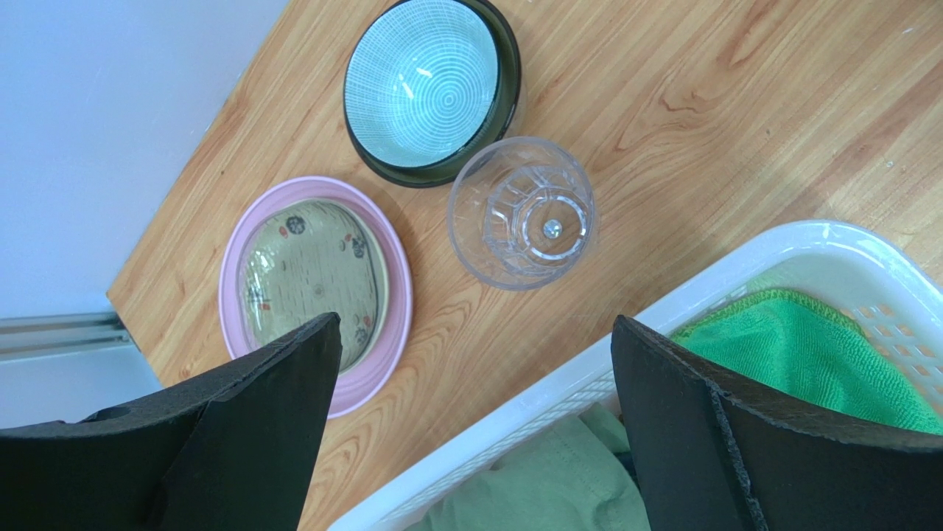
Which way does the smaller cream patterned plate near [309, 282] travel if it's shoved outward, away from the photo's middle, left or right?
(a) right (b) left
(b) left
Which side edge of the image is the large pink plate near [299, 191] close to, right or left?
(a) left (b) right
(a) left
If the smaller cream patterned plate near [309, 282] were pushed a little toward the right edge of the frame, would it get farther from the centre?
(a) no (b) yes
(a) no
